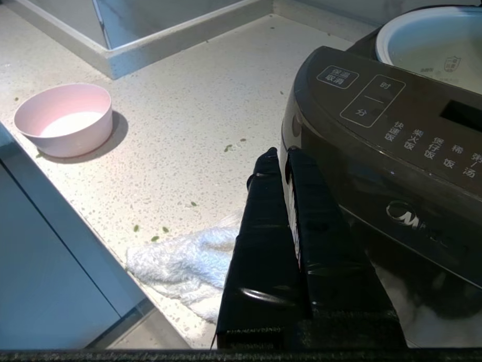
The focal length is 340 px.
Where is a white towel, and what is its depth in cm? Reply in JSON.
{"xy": [179, 265], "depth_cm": 30.3}
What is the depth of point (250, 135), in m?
0.474
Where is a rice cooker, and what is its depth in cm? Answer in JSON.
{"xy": [440, 116], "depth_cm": 17.5}
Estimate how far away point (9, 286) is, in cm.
66.3
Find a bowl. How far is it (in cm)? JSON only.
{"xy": [64, 115], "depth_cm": 48.4}
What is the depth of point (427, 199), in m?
0.153
